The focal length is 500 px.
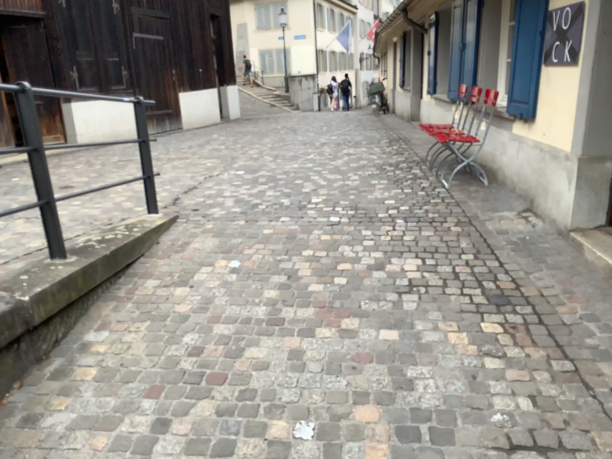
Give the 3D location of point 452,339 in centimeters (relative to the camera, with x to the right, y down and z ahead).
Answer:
(74, 54, 246)

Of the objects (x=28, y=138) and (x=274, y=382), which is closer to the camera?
(x=274, y=382)

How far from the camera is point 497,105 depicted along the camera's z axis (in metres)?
4.66

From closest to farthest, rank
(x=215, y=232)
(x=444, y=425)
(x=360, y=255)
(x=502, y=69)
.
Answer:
(x=444, y=425) < (x=360, y=255) < (x=215, y=232) < (x=502, y=69)

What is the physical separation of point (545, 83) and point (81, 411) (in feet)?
12.0

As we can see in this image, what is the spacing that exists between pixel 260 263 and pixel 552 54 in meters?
2.54

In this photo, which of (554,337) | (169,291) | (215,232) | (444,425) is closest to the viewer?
(444,425)

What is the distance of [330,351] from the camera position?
242cm

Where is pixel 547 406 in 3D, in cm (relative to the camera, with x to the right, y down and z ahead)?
(98, 70, 199)

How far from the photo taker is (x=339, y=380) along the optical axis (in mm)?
2219

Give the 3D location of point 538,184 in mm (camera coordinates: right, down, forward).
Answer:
(1803, -347, 3801)

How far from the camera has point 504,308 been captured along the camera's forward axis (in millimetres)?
2709

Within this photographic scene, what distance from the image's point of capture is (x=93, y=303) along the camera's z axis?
2.98m

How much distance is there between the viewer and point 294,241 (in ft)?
12.4

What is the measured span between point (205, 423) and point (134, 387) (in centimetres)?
43

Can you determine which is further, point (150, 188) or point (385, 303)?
point (150, 188)

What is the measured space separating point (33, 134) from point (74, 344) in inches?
45.1

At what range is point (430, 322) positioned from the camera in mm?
2619

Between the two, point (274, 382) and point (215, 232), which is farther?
point (215, 232)

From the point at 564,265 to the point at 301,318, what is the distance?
66.9 inches

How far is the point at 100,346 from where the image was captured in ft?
8.34

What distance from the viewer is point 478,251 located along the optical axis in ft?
11.3

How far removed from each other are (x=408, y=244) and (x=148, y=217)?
2.13m
